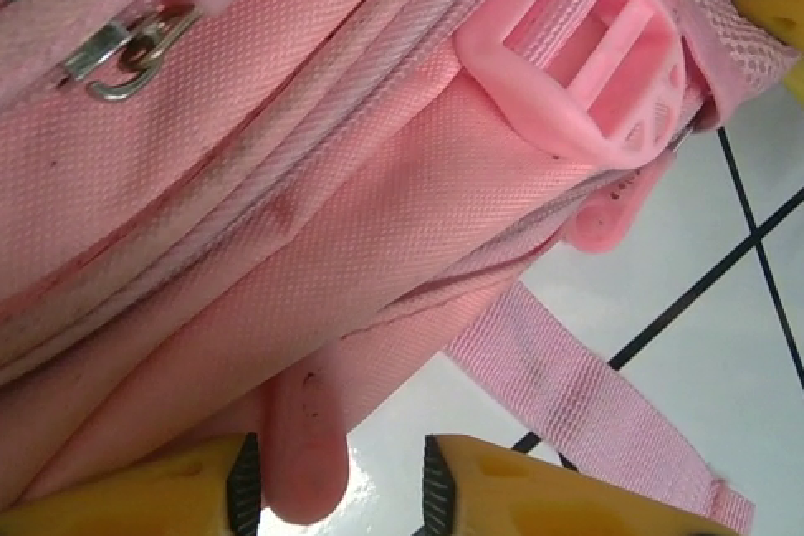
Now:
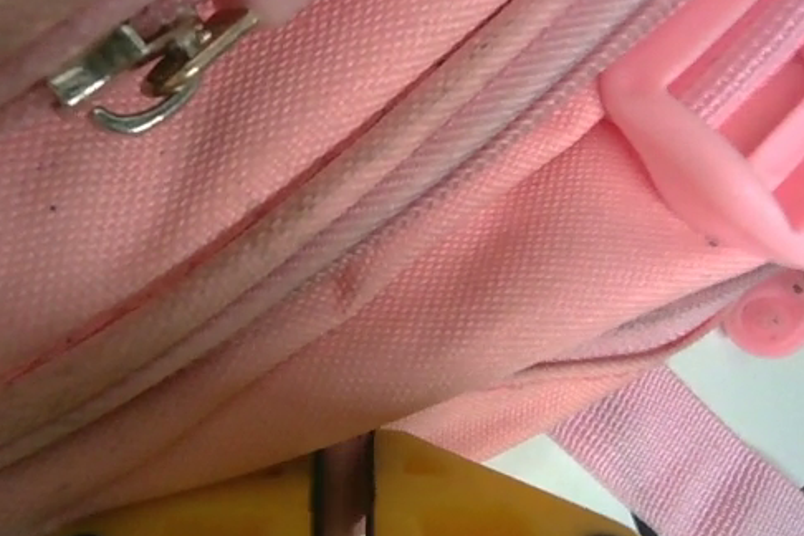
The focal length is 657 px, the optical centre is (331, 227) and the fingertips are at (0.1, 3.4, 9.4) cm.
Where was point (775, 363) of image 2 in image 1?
[602, 257]
